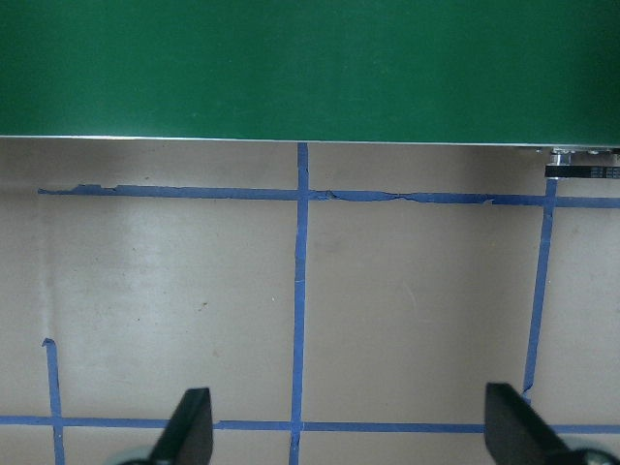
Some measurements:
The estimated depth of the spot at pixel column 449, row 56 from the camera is 34.2 centimeters.
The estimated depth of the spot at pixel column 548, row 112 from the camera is 34.8 centimeters.
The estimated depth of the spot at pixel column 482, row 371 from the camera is 46.3 centimeters.
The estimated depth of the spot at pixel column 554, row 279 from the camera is 44.8 centimeters.
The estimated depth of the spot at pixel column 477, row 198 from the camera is 43.3 centimeters.
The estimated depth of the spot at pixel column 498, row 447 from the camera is 13.5 centimeters.
